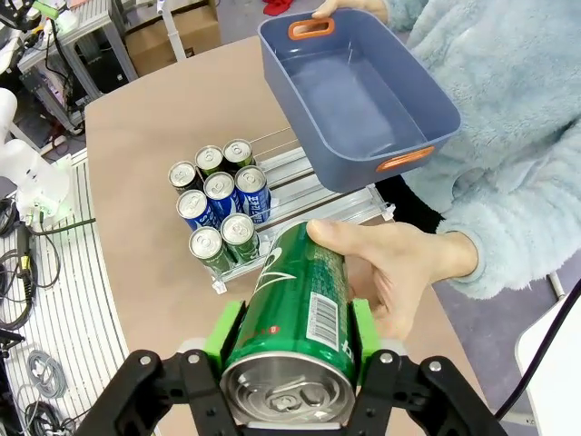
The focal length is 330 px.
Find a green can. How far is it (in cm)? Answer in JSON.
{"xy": [206, 244], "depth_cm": 48.7}
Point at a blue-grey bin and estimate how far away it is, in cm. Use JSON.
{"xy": [369, 115], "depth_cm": 45.6}
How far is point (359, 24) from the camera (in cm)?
45.8
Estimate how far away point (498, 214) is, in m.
0.293
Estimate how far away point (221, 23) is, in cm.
218.6
